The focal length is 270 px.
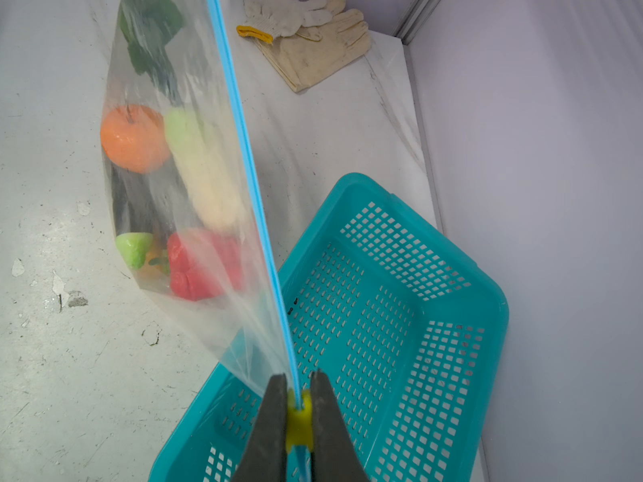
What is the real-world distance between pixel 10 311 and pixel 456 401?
0.491 meters

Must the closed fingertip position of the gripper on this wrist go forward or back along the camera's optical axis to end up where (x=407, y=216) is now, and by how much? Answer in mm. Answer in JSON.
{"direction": "forward", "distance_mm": 247}

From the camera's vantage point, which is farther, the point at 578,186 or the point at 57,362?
the point at 578,186

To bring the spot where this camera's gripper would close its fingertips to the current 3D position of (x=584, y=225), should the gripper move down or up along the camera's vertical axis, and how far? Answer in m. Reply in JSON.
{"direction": "up", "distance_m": 0.065}

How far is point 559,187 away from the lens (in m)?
0.365

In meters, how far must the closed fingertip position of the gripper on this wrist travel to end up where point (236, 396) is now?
0.269

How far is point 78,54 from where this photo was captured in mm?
337

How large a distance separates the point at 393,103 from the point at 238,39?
30.6cm

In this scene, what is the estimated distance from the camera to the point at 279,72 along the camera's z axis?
1.491ft

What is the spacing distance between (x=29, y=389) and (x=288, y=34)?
1.913 feet

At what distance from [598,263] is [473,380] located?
181mm

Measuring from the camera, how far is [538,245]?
1.256ft

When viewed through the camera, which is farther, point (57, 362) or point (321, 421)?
point (57, 362)

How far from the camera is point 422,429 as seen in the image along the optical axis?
0.333m

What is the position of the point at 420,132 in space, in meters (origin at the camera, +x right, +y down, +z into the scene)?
(0.197, -0.206, 0.562)

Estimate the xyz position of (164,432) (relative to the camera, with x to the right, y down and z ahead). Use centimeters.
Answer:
(-17.0, 19.3, 28.1)

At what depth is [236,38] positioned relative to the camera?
1.448ft

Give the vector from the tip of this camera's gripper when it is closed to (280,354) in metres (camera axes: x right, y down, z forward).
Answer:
(-0.004, -0.012, -0.003)

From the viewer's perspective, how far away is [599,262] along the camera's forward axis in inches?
12.92

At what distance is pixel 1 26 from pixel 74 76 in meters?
0.105

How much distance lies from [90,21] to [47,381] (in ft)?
1.476

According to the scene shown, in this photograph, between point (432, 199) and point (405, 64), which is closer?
point (432, 199)

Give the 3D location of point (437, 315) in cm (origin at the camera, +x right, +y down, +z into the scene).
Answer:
(16.6, 10.1, 41.6)

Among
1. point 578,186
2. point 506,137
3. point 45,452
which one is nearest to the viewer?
point 45,452

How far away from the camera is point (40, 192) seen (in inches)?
11.23

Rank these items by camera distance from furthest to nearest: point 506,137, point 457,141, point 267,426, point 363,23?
point 363,23 > point 457,141 > point 506,137 > point 267,426

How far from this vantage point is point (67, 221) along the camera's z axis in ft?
0.949
